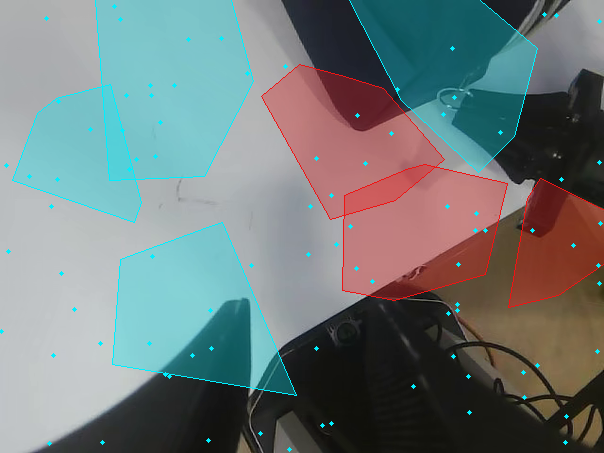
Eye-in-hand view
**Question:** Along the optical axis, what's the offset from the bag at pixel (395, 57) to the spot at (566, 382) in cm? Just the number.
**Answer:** 100.9

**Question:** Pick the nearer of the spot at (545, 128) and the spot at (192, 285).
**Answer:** spot at (545, 128)

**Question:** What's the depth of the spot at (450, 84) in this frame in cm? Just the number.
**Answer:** 35.2

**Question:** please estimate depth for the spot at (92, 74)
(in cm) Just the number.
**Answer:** 38.8

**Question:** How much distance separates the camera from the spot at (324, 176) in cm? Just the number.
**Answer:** 41.9

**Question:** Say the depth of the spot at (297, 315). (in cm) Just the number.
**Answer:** 40.6

